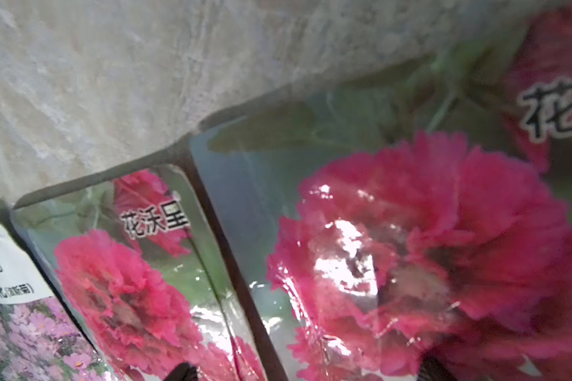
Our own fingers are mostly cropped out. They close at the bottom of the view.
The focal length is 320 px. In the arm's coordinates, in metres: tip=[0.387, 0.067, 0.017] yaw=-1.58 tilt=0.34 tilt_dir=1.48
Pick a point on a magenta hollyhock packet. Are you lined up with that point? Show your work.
Magenta hollyhock packet: pixel (483, 210)
Going straight down, the gripper lands at: (312, 348)
Error right in the picture ≈ 0.038 m
Error up in the picture ≈ 0.055 m
Picture right, in the arm's axes = (cos(yaw), sin(yaw)) = (cos(-1.58), sin(-1.58)) = (-0.009, -1.000)
Picture up, in the arm's axes = (-sin(yaw), cos(yaw)) = (1.000, -0.009)
Move = error right · picture right + error up · picture up = 0.038 · (-0.009, -1.000) + 0.055 · (1.000, -0.009) = (0.055, -0.038) m
New position = tip + move = (0.387, 0.067) + (0.055, -0.038) = (0.442, 0.029) m
Distance to move = √(0.055² + (-0.038)²) = 0.067 m
Lined up (within 0.02 m)? 0.067 ≥ 0.02, so no
